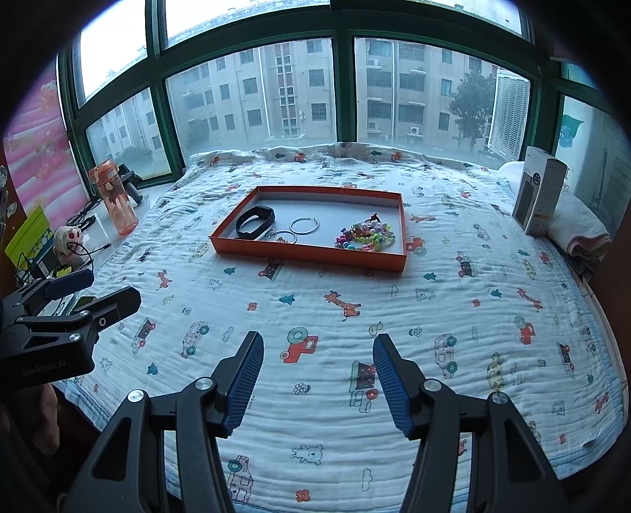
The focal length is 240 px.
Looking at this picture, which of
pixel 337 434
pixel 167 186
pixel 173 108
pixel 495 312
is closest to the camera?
pixel 337 434

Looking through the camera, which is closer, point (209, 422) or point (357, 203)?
point (209, 422)

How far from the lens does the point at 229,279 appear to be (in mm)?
332

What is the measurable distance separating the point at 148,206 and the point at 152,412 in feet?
2.577

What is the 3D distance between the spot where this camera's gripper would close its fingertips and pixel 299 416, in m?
0.114

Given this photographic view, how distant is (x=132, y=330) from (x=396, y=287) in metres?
0.375

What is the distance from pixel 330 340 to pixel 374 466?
139 millimetres

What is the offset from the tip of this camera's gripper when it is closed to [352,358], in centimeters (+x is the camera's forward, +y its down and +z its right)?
(10.6, 5.0, 3.5)

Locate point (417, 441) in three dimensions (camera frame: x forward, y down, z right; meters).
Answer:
(0.162, 0.148, 0.089)

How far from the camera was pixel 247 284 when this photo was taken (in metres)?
0.322

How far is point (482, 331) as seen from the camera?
23.5 cm

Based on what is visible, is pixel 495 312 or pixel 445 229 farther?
pixel 445 229

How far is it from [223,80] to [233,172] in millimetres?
319

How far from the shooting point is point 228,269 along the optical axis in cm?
34.7

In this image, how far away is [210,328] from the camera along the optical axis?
10.63 inches

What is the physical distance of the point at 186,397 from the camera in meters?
0.066

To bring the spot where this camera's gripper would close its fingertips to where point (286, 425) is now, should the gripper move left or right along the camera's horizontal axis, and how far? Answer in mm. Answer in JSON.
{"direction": "left", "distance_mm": 28}

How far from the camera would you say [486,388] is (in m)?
0.185

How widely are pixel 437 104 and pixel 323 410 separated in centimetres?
75.1

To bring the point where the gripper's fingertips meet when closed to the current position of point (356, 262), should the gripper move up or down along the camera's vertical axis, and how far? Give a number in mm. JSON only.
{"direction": "up", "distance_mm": 51}

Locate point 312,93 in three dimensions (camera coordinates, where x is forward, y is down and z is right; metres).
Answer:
(0.546, -0.505, -0.013)

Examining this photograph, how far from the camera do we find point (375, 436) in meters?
0.173

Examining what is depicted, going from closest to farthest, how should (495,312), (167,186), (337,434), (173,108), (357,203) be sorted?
(337,434), (495,312), (357,203), (173,108), (167,186)

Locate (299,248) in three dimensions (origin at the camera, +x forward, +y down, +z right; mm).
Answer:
(330, -34, -24)

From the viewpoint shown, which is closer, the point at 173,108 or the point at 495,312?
the point at 495,312

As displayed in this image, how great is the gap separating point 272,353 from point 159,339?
0.157 meters

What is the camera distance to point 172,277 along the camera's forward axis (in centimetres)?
34.4
